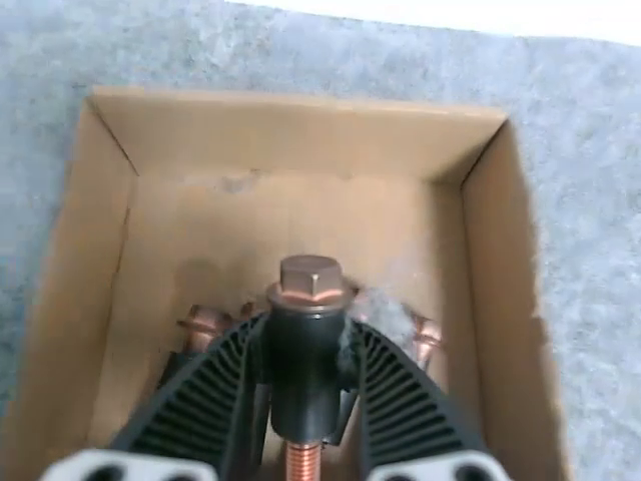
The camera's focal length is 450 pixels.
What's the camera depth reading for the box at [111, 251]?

177 mm.

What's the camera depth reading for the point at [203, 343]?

164 mm.

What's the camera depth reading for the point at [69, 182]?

148 mm.

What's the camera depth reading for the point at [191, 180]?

204 mm.

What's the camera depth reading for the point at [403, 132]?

177 mm.

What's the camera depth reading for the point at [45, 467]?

134 mm.

